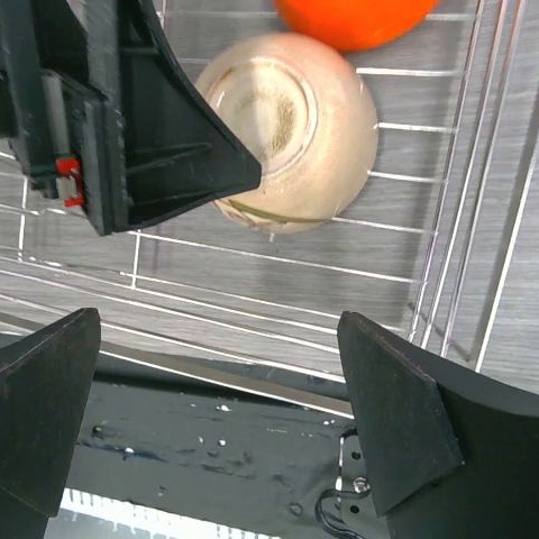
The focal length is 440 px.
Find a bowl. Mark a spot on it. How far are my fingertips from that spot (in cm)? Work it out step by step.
Where the fingertips would meet: at (216, 322), depth ≈ 14.9 cm
Bowl: at (297, 103), depth ≈ 20.9 cm
Ahead = object depth − fingertip depth = 20.9 − 14.9 = 6.0 cm
Right of the fingertips ≈ 3.7 cm
Down from the fingertips ≈ -9.7 cm
Total distance = √(ahead² + right² + down²) = √(6.0² + 3.7² + (-9.7)²) = 12.0 cm
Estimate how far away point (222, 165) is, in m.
0.191
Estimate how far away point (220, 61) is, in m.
0.223
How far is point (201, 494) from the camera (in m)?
0.349
